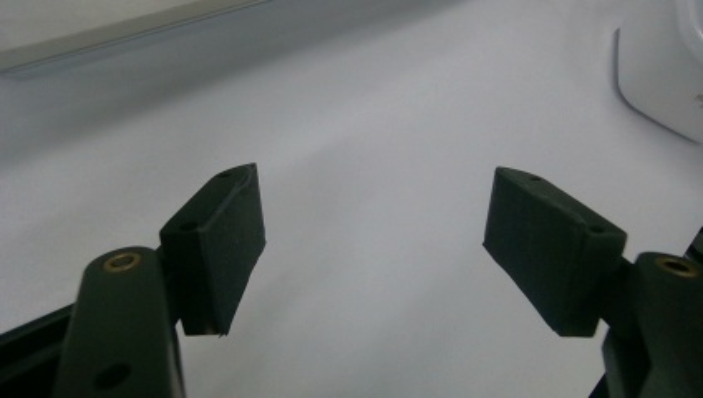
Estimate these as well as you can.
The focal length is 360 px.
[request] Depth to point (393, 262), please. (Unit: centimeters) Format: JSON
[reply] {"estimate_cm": 18.8}
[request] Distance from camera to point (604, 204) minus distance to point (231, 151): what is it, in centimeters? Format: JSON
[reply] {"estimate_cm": 6.6}
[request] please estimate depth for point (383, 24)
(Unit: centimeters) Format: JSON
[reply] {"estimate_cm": 25.2}
